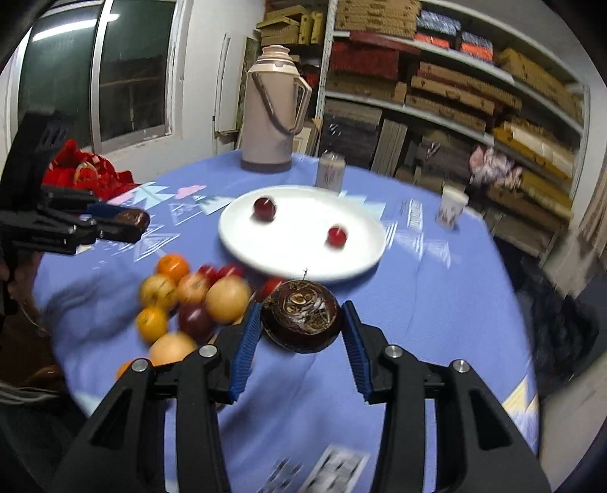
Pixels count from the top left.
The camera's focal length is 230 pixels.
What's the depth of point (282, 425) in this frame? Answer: about 15.0 cm
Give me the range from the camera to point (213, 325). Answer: about 20.5 cm
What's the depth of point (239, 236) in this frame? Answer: about 34.4 cm
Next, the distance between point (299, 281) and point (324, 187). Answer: about 44.7 cm
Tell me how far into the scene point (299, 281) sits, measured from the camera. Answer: about 12.7 cm
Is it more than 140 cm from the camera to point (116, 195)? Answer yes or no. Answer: no
